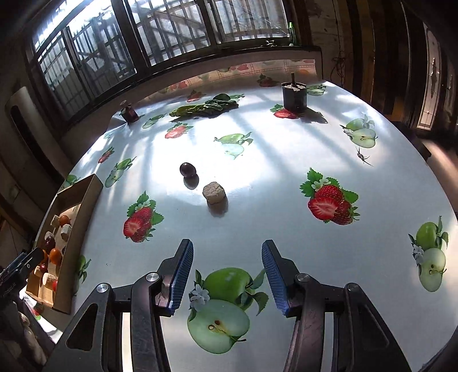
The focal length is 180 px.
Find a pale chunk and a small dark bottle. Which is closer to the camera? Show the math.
Pale chunk: at (213, 192), depth ~ 22.0 cm
Small dark bottle: at (130, 114), depth ~ 58.9 cm
Compare the depths: 22.0 < 58.9
Closer: pale chunk
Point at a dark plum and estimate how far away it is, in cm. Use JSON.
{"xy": [187, 170], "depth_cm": 26.1}
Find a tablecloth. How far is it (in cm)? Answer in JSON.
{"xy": [286, 177], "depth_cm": 22.9}
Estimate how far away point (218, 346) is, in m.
0.12
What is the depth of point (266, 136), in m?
0.30
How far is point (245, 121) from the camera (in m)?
0.35
